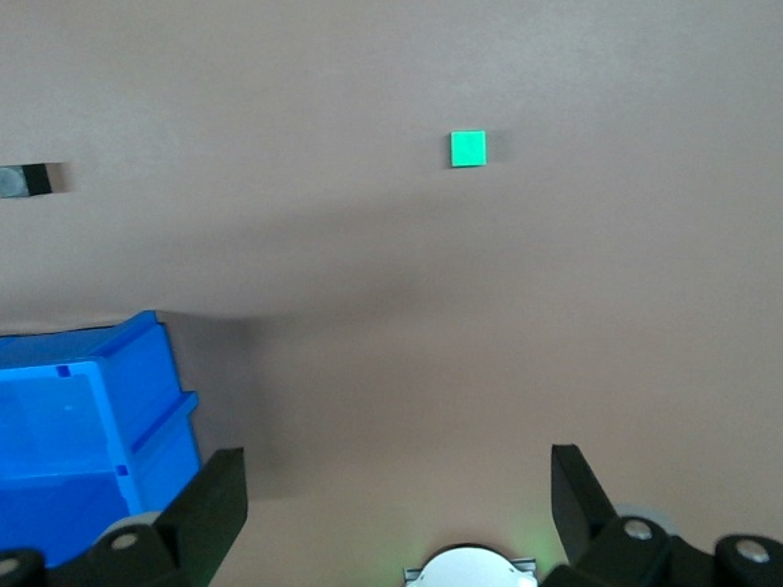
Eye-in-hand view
the green cube @ (466,143) target offset from the gripper tips (centimeters): right 5.0, up 14.4, forward 39.9
